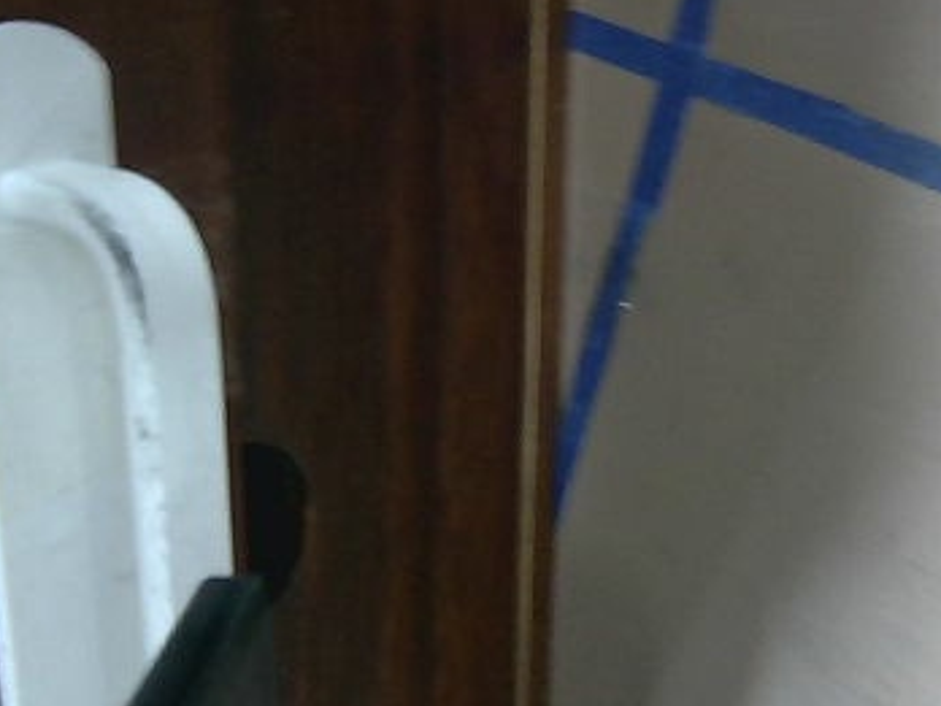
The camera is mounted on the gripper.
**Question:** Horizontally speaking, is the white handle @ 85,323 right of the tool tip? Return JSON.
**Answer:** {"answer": false}

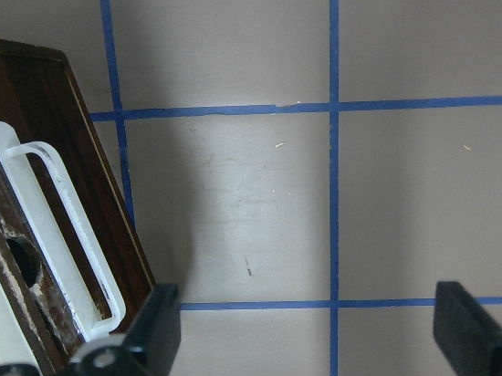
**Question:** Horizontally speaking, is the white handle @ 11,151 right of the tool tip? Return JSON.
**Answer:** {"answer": false}

